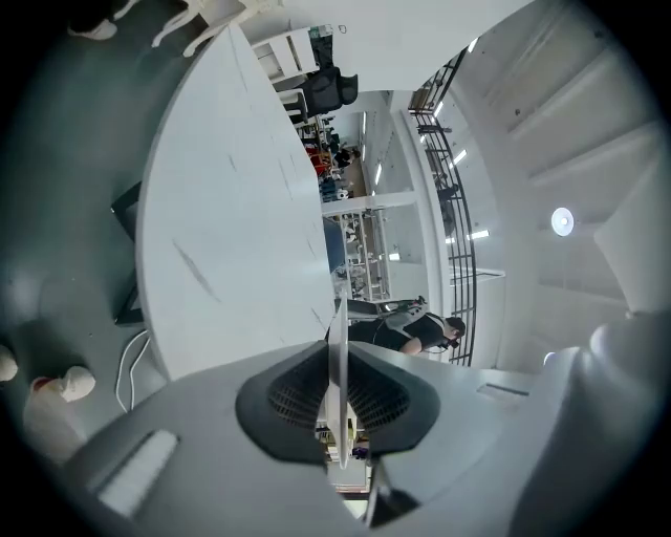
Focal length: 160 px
So how far is point (x=199, y=356) from point (x=281, y=288)? Measure in cm. -> 16.7cm
Point (x=339, y=255) and point (x=199, y=356): which one is nearer to the camera? -> Point (x=199, y=356)
What's the camera's distance to point (x=411, y=155)? Measure in cm. -> 280.9cm
